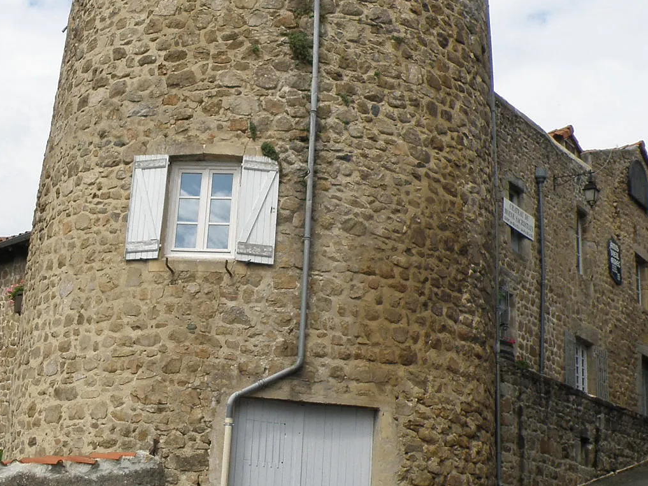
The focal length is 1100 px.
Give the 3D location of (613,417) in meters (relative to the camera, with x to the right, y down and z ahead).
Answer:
(4.18, 2.53, 16.75)

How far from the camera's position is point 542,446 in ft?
46.4

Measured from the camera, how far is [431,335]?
10.6m

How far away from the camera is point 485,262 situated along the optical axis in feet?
38.3

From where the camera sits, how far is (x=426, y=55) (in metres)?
11.3

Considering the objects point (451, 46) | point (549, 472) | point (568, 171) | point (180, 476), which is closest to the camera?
point (180, 476)

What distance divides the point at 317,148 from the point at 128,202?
6.07 ft

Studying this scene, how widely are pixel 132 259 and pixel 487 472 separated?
4118 millimetres

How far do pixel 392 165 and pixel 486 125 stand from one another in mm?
2005

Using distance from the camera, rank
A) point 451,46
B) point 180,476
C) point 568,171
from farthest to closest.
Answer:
point 568,171
point 451,46
point 180,476

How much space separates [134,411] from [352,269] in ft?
7.71

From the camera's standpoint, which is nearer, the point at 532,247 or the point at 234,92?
the point at 234,92

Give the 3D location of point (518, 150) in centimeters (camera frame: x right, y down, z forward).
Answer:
(286, -138, 1661)

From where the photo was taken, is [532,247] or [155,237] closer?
[155,237]

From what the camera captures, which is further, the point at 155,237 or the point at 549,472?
the point at 549,472

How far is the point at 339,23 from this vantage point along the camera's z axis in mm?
10782

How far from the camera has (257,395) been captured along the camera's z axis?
9596 mm

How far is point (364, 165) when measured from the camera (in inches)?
413

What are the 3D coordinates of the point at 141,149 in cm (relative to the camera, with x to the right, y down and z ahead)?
(-172, -89, 1027)

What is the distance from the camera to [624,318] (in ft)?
65.0

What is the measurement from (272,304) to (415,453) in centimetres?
187

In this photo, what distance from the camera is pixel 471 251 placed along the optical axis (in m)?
11.4

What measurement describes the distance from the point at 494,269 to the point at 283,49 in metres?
3.34
